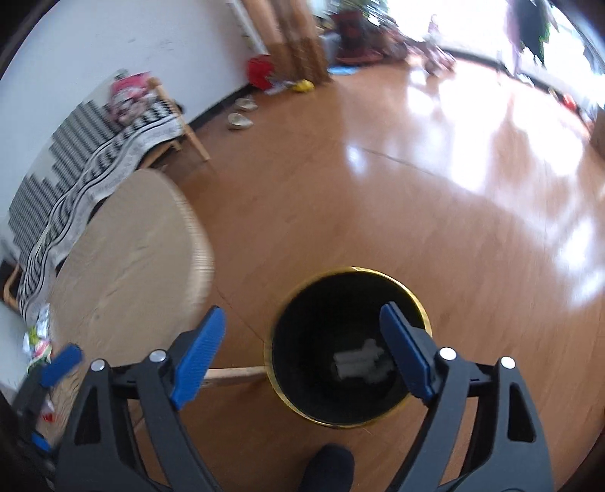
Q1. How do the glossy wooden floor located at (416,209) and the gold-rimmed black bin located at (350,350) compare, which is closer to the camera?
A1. Between the glossy wooden floor located at (416,209) and the gold-rimmed black bin located at (350,350), the one more in the foreground is the gold-rimmed black bin.

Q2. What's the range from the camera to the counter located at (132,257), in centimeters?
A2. The counter located at (132,257) has a depth from the camera of 24.9 centimeters.

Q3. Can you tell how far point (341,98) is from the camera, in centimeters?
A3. Measured from the camera, point (341,98) is 125.0 centimeters away.

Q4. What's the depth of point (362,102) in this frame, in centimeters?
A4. The distance between the lens and point (362,102) is 115.5 centimeters.

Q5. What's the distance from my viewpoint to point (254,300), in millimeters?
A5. From where the picture was taken, point (254,300) is about 675 millimeters away.

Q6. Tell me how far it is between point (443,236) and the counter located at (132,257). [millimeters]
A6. Point (443,236) and the counter located at (132,257) sit about 736 millimeters from each other.

